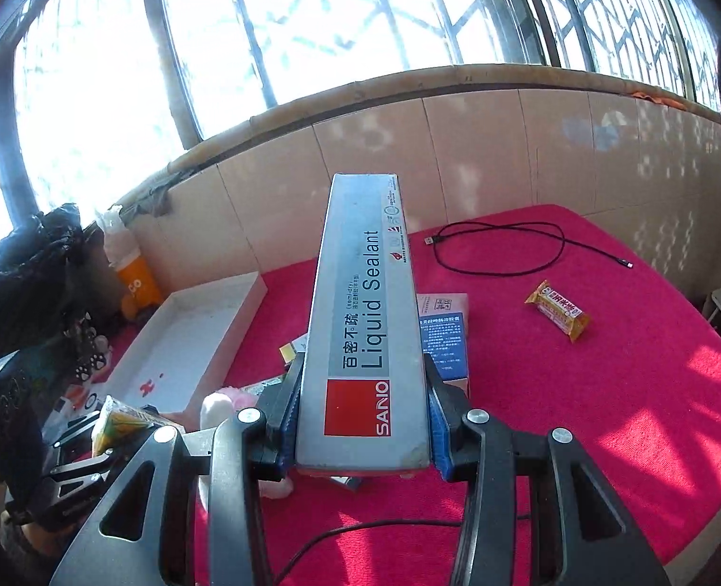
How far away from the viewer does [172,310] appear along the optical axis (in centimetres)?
54.8

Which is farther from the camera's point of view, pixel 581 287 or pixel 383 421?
pixel 581 287

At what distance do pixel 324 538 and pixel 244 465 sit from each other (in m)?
0.186

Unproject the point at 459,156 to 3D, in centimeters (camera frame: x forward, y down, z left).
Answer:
(47.5, -25.1, -18.1)

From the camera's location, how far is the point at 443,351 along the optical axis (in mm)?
234

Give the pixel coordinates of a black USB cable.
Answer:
[498,247]

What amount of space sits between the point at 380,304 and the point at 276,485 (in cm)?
19.5

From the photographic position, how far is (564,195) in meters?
0.502

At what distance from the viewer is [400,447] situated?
0.080 m

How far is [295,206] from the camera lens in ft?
1.729

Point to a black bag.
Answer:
(28, 275)

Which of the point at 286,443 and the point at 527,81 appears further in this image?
the point at 527,81

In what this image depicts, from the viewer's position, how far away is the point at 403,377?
0.095 m

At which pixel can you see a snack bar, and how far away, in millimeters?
[558, 311], 260 millimeters

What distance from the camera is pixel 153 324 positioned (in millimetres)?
489

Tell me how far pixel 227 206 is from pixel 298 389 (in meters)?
0.530

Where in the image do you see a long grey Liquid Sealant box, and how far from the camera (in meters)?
(363, 323), 0.109 meters

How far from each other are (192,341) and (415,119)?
0.555 metres

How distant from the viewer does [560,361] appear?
23.3 centimetres

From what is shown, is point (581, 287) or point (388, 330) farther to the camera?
point (581, 287)

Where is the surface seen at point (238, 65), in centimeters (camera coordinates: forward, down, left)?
(50.2, -54.8, 29.5)
